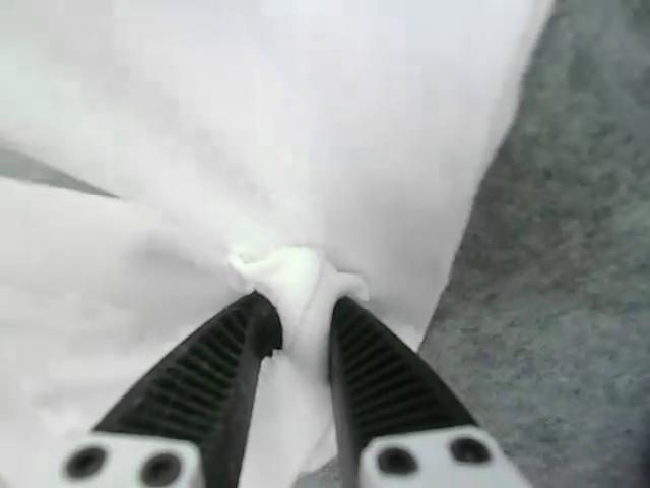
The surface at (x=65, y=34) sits 8.6 cm from the camera.
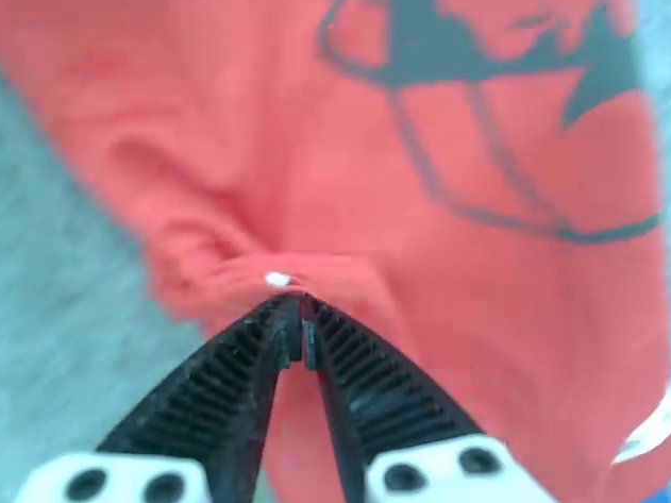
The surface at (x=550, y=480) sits 16.3 cm from the camera.
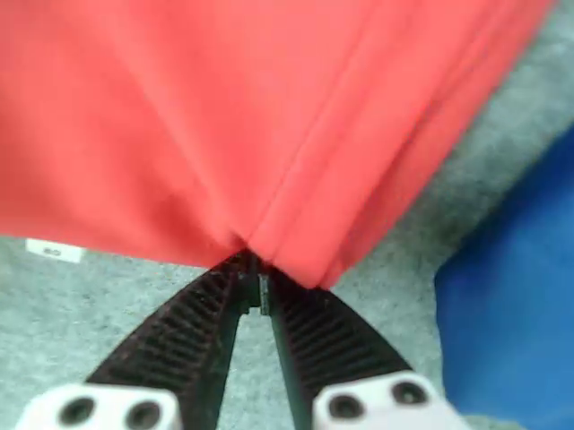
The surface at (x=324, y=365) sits 8.7 cm from the camera.
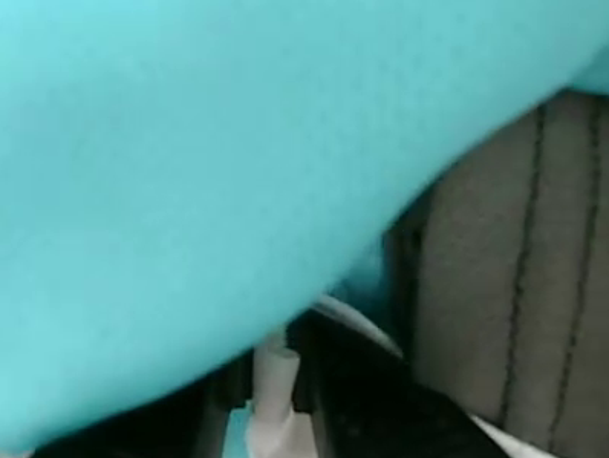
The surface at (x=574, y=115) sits 10.1 cm from the camera.
